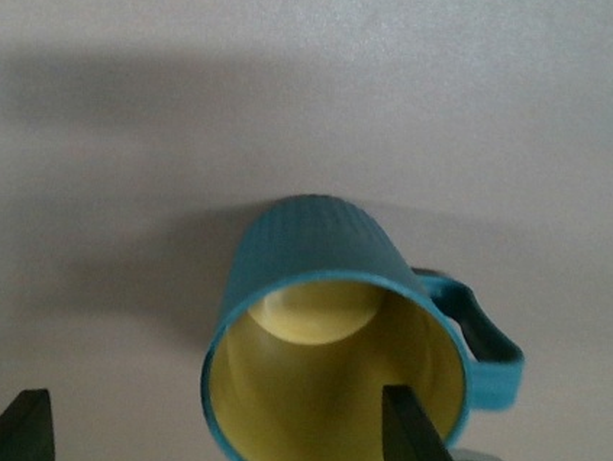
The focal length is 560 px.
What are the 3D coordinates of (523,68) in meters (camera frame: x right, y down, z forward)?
(0.089, -0.067, 0.234)

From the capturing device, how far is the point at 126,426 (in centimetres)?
27.7

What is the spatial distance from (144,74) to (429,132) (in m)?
0.122

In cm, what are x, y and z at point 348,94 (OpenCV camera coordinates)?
(1.7, -5.7, 23.3)

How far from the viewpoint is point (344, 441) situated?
212 mm

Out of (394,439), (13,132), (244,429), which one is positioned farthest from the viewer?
(13,132)

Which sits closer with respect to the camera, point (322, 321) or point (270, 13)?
point (270, 13)

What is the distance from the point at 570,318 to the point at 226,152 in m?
0.175

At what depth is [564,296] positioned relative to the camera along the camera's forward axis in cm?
26.8

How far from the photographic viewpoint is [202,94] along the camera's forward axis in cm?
22.9

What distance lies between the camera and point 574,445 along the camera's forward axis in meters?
0.294

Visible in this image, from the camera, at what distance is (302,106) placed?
23.3cm

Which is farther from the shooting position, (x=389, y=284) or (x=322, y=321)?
(x=322, y=321)

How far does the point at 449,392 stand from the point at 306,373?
0.242 ft

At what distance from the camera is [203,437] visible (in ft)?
0.925

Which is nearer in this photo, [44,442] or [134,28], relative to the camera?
[44,442]

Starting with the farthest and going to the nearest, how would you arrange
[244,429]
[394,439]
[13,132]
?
1. [13,132]
2. [244,429]
3. [394,439]

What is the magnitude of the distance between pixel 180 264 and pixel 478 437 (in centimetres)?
16.9

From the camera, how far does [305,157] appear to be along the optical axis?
240 millimetres

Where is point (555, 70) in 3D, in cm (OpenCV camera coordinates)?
(10.2, -6.6, 23.5)

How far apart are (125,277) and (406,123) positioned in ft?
0.468

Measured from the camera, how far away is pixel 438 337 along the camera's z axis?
209 mm

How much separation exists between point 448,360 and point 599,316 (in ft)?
0.378
